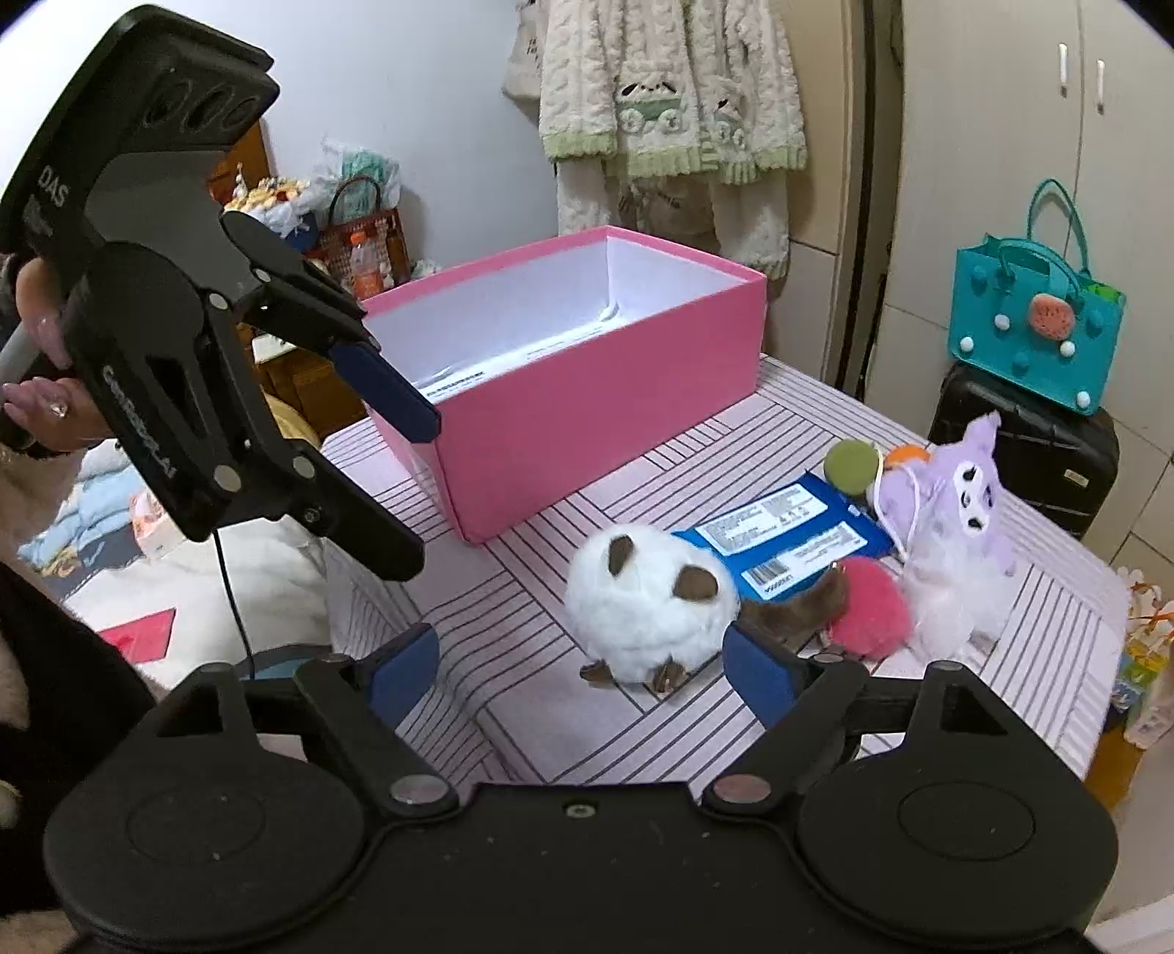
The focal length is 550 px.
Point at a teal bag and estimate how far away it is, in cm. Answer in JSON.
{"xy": [1029, 306], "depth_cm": 55.8}
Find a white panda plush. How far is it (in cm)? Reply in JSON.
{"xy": [650, 601], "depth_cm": 22.7}
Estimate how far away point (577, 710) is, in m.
0.253
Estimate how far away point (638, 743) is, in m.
0.238
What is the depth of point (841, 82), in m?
0.762
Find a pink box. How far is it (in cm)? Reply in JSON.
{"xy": [564, 356], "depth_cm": 29.8}
